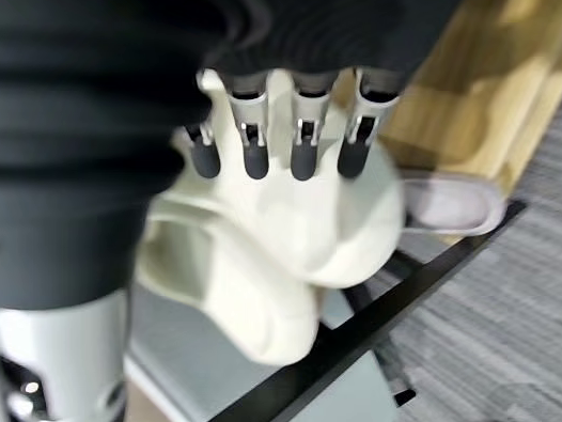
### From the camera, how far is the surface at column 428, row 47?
Its depth is about 7.5 cm.

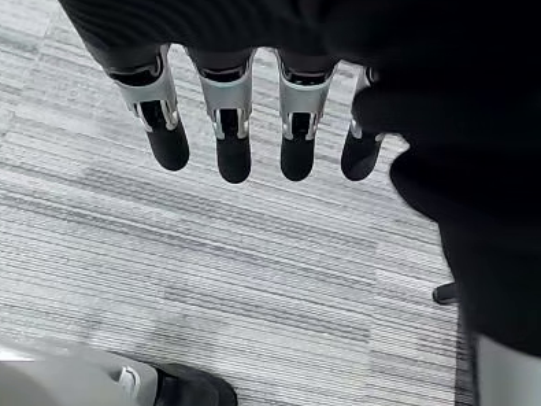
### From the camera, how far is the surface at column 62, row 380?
Its depth is about 12.5 cm.

